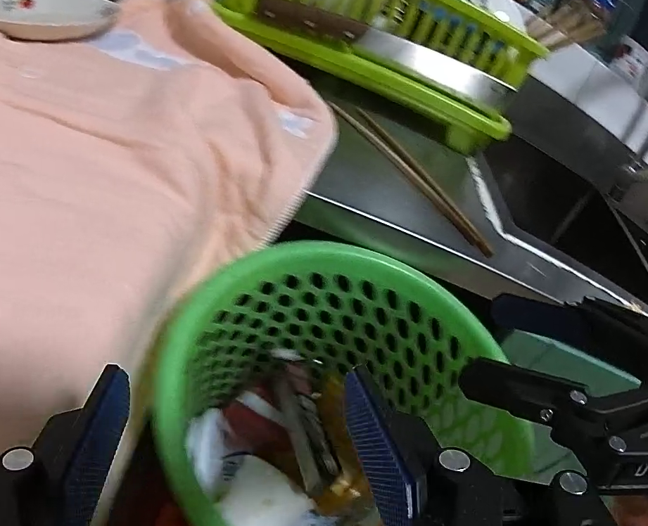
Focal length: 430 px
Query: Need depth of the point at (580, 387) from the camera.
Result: The camera is separated from the point at (580, 387) by 143 mm.
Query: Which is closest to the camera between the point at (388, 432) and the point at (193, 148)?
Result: Of the point at (388, 432) and the point at (193, 148), the shallower in depth is the point at (388, 432).
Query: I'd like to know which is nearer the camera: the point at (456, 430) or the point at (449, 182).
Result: In the depth comparison of the point at (456, 430) and the point at (449, 182), the closer one is the point at (456, 430).
